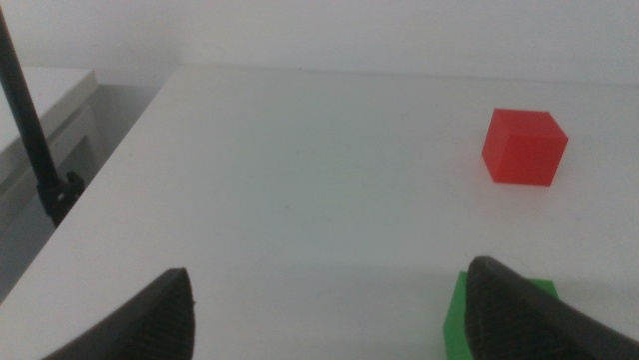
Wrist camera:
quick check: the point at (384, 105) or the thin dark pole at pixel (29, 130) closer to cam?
the thin dark pole at pixel (29, 130)
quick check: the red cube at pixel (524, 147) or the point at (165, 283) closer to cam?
the point at (165, 283)
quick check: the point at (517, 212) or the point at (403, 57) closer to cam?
the point at (517, 212)
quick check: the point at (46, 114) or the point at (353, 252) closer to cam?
the point at (353, 252)
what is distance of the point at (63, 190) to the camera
about 45.9 centimetres
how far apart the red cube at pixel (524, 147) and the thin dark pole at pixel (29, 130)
about 45.4 centimetres
